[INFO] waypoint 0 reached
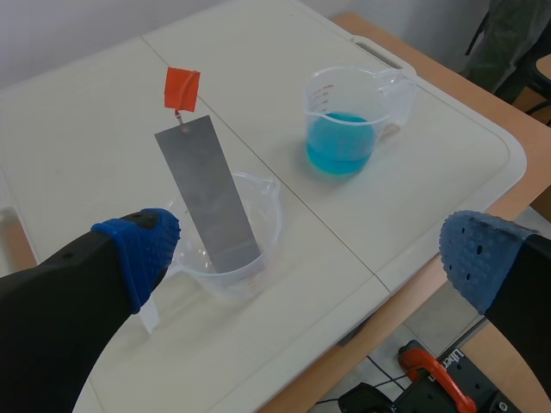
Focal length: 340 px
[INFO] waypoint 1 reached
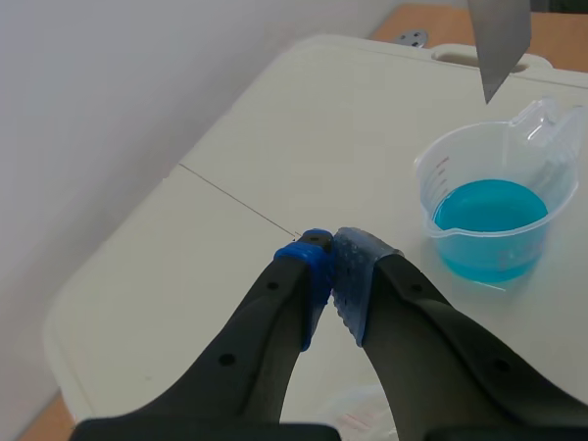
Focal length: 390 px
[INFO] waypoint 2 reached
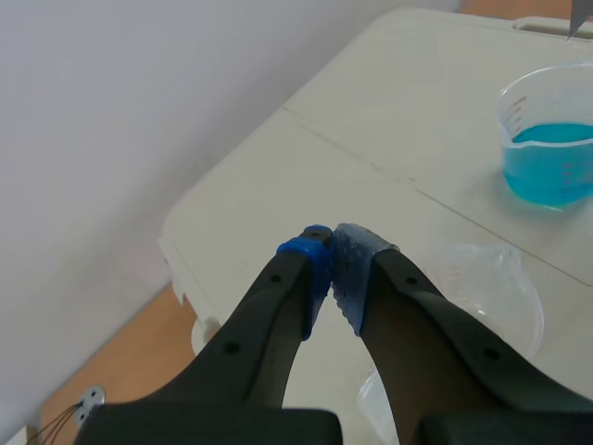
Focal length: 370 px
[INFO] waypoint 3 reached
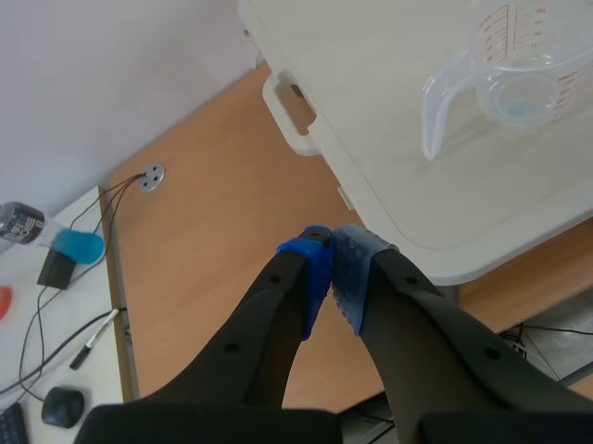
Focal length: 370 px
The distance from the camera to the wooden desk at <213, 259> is 25.6 inches.
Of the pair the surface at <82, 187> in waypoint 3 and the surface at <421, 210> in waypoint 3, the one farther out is the surface at <82, 187> in waypoint 3.
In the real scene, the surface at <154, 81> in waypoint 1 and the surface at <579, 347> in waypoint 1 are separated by 24.1 inches, point to point.
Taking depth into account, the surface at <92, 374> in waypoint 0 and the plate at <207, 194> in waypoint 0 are 6.9 inches apart.
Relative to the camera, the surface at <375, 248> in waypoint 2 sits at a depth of 3.9 inches.
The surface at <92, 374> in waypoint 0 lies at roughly 10.8 inches from the camera.
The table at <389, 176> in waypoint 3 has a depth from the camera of 13.1 inches.
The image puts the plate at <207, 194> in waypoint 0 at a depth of 11.0 inches.
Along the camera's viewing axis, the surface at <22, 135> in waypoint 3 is 28.5 inches out.
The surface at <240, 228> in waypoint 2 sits 18.6 inches from the camera.
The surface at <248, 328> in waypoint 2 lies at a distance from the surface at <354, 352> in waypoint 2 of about 10.8 inches.
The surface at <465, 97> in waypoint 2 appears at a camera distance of 16.9 inches.
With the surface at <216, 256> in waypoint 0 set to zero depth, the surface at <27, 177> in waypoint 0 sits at 3.2 inches.
